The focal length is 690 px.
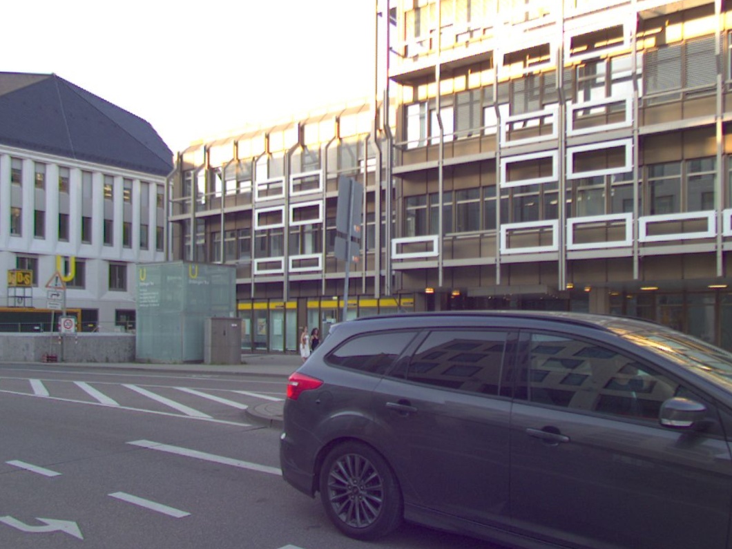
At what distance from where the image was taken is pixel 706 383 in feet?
11.1

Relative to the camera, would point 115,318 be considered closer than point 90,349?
No

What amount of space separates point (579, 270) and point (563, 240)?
150 cm

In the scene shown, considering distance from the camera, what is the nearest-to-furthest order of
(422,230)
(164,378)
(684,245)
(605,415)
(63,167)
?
(605,415) → (164,378) → (684,245) → (422,230) → (63,167)

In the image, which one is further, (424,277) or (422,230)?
(422,230)

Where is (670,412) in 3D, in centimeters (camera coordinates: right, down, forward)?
(144, 64, 332)

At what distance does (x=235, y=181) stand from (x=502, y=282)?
19.1 meters

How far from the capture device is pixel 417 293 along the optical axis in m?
31.3

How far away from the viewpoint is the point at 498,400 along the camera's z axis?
12.7 feet

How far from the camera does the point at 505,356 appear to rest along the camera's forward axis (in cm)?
391

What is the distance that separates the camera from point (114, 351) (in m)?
28.9

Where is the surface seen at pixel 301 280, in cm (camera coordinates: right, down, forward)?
(-336, 32, 3557)

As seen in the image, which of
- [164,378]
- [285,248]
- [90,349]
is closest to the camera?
[164,378]

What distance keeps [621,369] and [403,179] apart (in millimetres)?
26472

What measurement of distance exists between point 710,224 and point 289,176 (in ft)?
67.4

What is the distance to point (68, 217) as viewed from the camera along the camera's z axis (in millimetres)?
47942

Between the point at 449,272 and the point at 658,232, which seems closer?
the point at 658,232

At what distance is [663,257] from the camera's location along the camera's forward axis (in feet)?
79.9

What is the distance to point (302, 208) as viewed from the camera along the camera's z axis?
118ft

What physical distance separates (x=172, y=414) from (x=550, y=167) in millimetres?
20196

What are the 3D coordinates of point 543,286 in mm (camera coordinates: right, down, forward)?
(6954, 497, 27619)

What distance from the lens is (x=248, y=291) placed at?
3925cm

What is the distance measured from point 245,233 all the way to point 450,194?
52.0 feet
